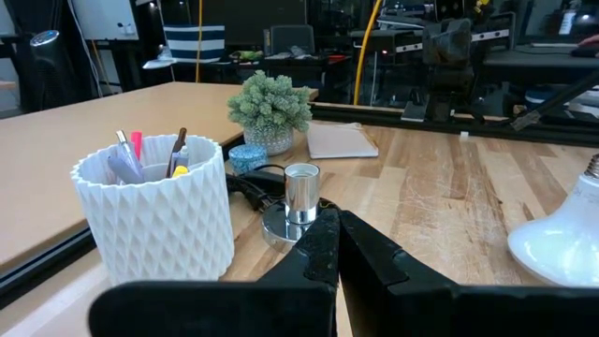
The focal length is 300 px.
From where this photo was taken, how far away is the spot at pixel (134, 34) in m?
3.753 meters.
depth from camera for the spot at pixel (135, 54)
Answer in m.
3.881 meters.
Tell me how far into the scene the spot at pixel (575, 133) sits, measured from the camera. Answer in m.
0.607 meters.
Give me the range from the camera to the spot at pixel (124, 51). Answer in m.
3.915 meters.
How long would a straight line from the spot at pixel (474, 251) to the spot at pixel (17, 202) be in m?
0.627 meters.
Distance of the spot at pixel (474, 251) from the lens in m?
0.328 meters.
